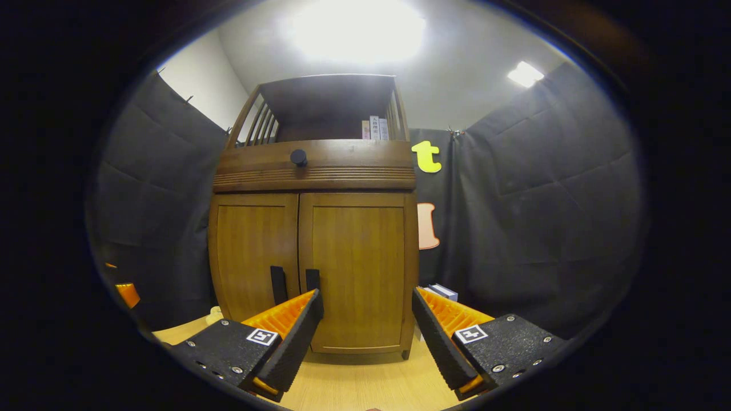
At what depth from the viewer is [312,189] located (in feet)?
1.317

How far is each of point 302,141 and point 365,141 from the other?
162 millimetres

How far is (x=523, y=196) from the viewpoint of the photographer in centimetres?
59.4

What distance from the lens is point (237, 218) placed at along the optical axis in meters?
0.371

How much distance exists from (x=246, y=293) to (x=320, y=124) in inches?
32.99

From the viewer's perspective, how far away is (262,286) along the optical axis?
353 mm

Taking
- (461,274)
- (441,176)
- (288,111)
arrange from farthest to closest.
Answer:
1. (441,176)
2. (461,274)
3. (288,111)

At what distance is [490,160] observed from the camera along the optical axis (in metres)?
0.803

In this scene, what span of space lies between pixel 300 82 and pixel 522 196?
1091 mm

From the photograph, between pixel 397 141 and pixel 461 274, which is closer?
pixel 397 141

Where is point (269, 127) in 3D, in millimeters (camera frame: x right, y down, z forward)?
(-445, -429, 678)

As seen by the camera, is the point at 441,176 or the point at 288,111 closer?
the point at 288,111

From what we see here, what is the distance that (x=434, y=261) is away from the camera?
1.036 m

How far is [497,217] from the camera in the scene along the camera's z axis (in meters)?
0.721

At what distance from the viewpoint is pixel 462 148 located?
1.052m

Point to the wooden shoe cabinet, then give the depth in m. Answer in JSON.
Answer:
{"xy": [314, 251], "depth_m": 0.380}

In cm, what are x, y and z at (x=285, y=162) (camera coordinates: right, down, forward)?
(-19.7, -13.0, 40.2)

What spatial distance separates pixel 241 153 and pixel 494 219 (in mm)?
1049
